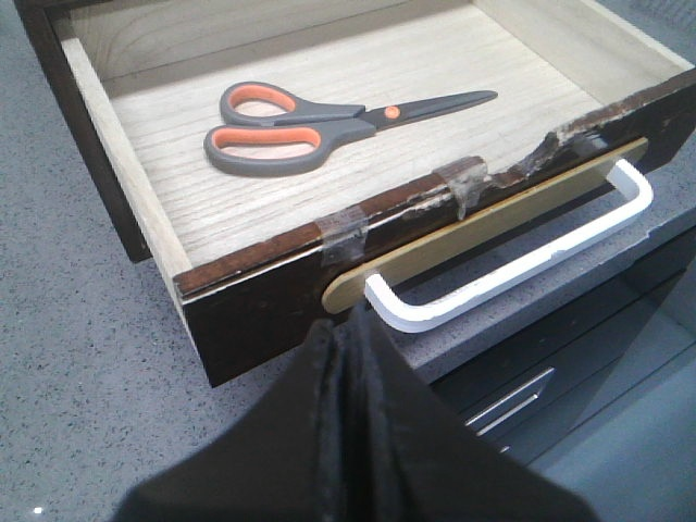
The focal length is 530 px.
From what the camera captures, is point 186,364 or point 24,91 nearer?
point 186,364

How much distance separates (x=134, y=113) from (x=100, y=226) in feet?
0.46

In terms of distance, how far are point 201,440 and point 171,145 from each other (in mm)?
177

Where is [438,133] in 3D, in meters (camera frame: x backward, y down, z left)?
(-0.340, -0.066, -0.057)

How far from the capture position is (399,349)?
358 mm

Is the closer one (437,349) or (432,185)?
(432,185)

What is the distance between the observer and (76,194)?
462 mm

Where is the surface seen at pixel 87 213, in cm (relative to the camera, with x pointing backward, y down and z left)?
(-44.6, -1.9, 21.7)

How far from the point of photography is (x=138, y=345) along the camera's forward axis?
0.36 meters

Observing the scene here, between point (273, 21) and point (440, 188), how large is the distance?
231mm

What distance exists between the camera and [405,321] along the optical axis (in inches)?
8.75

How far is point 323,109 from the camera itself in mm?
335

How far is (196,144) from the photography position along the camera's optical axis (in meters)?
0.32

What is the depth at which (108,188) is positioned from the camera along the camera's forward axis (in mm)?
359

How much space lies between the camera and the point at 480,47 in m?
0.40

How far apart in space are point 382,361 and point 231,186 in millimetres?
230

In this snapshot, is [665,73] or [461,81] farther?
[461,81]

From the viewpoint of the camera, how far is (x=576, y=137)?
0.791ft

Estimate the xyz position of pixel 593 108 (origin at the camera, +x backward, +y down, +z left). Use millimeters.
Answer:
(-364, -87, -166)

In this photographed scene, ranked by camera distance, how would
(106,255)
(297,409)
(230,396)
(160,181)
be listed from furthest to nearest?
(106,255)
(230,396)
(160,181)
(297,409)

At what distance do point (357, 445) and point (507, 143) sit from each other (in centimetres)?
28.2

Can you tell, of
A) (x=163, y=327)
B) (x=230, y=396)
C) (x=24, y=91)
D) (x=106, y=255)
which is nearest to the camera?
(x=230, y=396)
